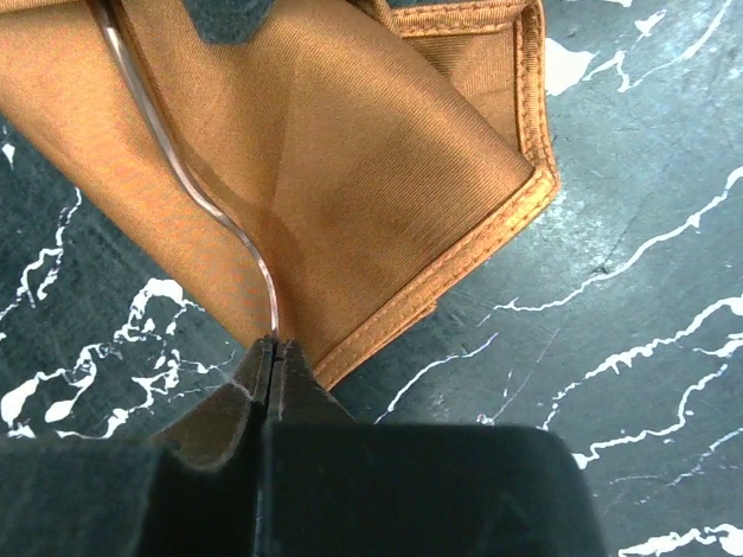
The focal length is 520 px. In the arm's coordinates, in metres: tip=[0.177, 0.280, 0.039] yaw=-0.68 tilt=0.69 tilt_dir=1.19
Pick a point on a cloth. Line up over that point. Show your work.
Cloth: at (358, 121)
Where the gripper would land: (295, 324)
Gap right in the image ≈ 0.023 m
Gap up in the image ≈ 0.064 m
Image right, in the arm's axes = (cos(yaw), sin(yaw)) = (cos(-0.68), sin(-0.68)) = (0.778, -0.629)
Image up, in the arm's axes = (-sin(yaw), cos(yaw)) = (0.629, 0.778)
Move = gap right × image right + gap up × image up = 0.023 × (0.778, -0.629) + 0.064 × (0.629, 0.778) = (0.058, 0.035) m
New position = tip + move = (0.177, 0.280) + (0.058, 0.035) = (0.235, 0.315) m
Length of the move = √(0.058² + 0.035²) = 0.068 m
Lined up to begin with (within 0.02 m)? 0.068 ≥ 0.02, so no
